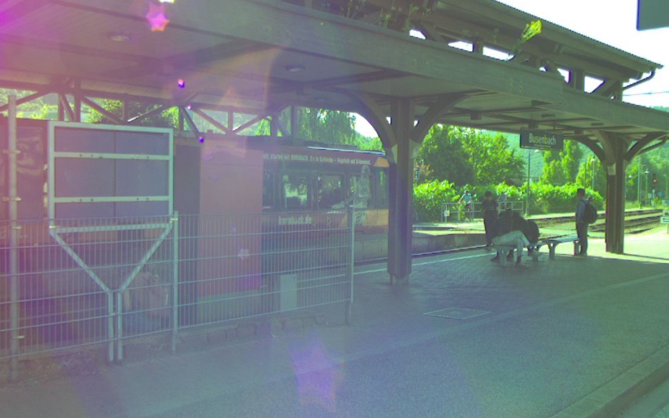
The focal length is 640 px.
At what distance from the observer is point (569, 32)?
1451 cm

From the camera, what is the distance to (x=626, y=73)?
1869 centimetres

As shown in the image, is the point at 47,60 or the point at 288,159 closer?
the point at 47,60

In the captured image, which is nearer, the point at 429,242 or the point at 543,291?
the point at 543,291

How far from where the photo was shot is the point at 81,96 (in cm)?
2063

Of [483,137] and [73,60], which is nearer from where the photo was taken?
[73,60]

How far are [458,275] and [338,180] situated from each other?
13945 millimetres

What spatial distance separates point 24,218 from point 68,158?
58 cm

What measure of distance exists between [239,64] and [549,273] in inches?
312

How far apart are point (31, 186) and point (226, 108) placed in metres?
21.1

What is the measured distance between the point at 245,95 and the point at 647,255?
40.4 ft

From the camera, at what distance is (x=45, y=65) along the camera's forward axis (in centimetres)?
774

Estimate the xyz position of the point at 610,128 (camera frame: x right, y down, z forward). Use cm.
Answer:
(733, -213, 1894)

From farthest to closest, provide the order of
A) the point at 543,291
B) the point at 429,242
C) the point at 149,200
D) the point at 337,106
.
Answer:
the point at 429,242, the point at 337,106, the point at 543,291, the point at 149,200

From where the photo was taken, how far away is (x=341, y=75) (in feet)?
29.0

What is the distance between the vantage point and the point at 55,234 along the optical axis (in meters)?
4.80

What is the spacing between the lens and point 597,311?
8787 mm

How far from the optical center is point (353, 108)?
12035 mm

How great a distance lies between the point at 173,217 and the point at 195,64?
3278mm

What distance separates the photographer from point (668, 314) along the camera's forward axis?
342 inches

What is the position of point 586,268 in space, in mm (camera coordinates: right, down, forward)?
(5030, 1155, 14277)

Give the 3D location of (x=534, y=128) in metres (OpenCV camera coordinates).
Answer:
(4.19, -1.69, 14.70)

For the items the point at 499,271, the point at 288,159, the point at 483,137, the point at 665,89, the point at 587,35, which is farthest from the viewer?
the point at 483,137
